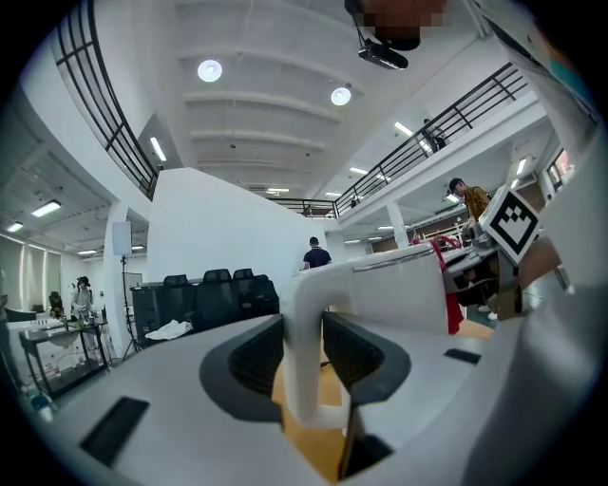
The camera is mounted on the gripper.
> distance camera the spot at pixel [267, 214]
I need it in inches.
Roughly 130.3 inches from the viewpoint.
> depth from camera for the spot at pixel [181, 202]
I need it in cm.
249.1 centimeters.
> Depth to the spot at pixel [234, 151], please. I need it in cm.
The spot at pixel [234, 151] sits about 537.2 centimeters away.
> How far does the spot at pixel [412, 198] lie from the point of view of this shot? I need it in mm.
3588 millimeters from the camera.
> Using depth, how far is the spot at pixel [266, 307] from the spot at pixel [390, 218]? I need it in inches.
It comes to 154.1 inches.
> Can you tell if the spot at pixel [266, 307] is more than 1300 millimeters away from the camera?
Yes.
